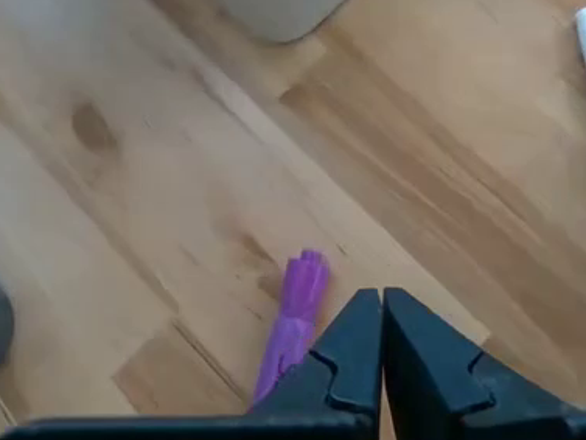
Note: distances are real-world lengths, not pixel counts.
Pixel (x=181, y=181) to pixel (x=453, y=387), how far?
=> 20.0 centimetres
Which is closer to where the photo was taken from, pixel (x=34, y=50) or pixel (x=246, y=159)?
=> pixel (x=246, y=159)
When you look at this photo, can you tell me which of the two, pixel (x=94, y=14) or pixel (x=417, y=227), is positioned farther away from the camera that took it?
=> pixel (x=94, y=14)
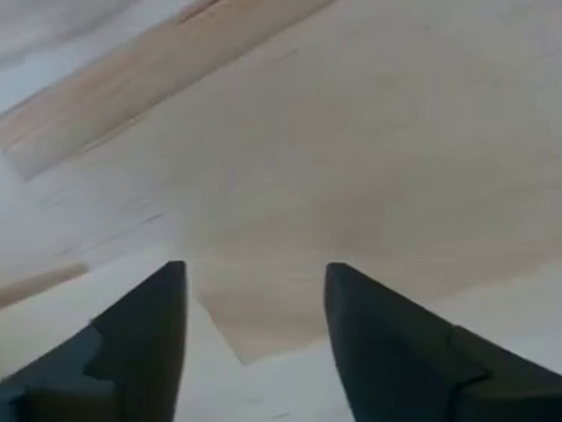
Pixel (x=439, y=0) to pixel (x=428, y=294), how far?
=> 6.7 centimetres
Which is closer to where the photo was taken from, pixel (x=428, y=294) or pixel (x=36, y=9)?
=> pixel (x=36, y=9)
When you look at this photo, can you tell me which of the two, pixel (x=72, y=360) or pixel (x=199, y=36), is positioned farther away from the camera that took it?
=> pixel (x=199, y=36)
